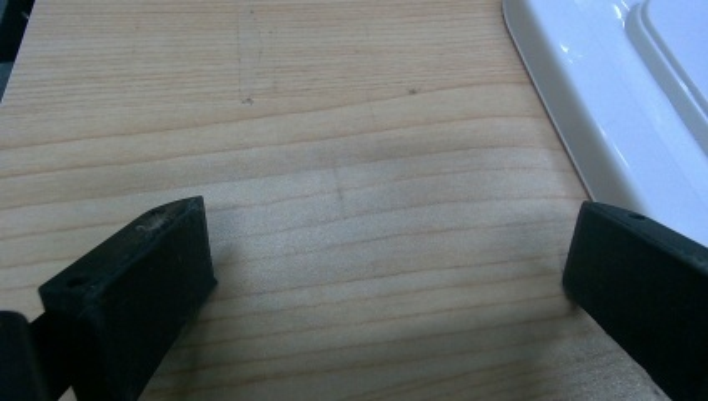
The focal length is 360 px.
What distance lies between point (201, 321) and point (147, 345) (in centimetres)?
2.9

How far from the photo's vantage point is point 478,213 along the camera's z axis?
104 millimetres

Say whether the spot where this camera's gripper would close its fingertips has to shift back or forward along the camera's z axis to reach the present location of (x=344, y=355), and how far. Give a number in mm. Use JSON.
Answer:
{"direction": "back", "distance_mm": 25}

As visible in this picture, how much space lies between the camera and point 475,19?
13.7cm

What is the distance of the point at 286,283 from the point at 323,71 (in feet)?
0.242

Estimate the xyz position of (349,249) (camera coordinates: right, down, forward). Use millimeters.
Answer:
(-1, 13, 100)

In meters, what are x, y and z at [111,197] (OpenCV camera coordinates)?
(-0.072, -0.001, 0.106)

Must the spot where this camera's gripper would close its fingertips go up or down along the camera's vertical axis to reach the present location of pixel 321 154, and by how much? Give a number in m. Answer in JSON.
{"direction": "up", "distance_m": 0.022}

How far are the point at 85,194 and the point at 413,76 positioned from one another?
0.360 ft

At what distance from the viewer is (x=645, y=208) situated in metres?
0.094

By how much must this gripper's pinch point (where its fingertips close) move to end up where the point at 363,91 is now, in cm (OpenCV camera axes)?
(-0.7, -4.5, 0.9)

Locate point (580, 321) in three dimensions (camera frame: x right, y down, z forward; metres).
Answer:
(0.058, 0.031, 0.092)

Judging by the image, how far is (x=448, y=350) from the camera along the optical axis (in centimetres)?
8.9

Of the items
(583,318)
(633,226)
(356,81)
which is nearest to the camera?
(633,226)

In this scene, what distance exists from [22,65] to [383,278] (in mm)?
145

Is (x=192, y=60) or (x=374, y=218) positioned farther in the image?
(x=192, y=60)

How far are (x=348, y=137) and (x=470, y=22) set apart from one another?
0.070m

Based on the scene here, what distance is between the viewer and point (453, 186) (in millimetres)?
108

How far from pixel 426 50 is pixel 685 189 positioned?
0.087 metres

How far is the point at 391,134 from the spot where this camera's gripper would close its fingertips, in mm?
29

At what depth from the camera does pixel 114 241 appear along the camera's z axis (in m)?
0.064

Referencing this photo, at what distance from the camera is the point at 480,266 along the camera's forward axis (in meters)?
0.098

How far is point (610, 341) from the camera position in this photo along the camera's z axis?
9.0 centimetres

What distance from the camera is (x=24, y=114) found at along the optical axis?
118mm

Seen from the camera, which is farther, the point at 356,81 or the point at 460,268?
the point at 356,81

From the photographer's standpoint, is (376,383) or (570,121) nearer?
(376,383)

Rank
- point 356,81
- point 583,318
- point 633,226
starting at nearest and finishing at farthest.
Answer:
point 633,226 → point 583,318 → point 356,81
